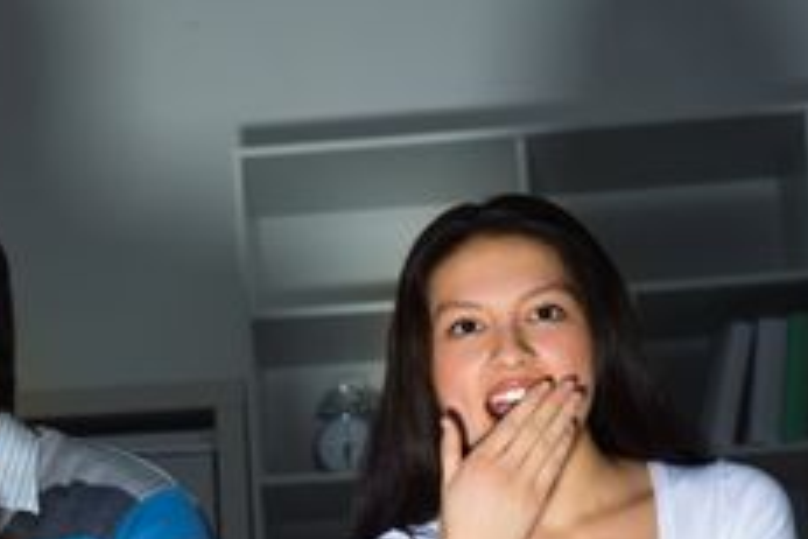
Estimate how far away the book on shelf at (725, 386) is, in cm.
412.5
